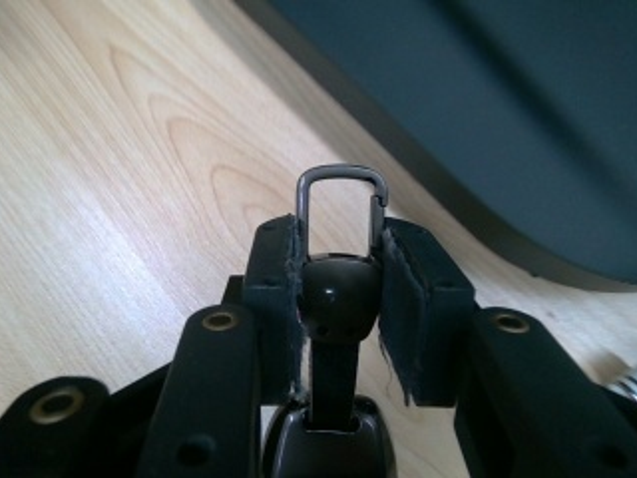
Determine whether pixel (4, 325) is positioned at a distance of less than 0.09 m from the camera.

No.

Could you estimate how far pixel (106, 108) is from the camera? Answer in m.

0.184 m.

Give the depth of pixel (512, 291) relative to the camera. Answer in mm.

163 mm.

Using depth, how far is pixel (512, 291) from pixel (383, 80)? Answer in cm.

9.8 cm.

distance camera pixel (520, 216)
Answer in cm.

16.7 cm.

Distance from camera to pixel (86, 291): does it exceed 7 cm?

Yes.

